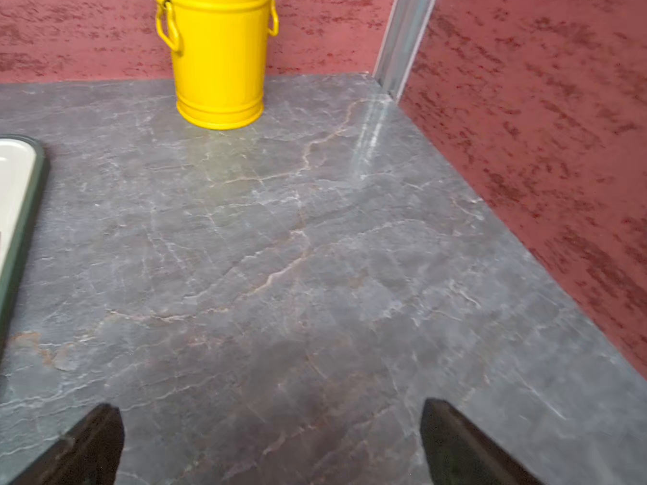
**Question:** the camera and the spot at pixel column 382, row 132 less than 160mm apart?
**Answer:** no

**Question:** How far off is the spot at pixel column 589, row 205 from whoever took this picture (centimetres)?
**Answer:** about 30.0cm

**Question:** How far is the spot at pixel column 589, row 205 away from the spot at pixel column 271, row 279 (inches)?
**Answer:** about 10.4in

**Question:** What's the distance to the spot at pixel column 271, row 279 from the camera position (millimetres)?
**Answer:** about 216mm

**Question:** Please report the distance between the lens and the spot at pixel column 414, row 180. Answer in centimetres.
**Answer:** about 31.8cm

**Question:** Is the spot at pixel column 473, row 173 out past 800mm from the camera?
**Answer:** no

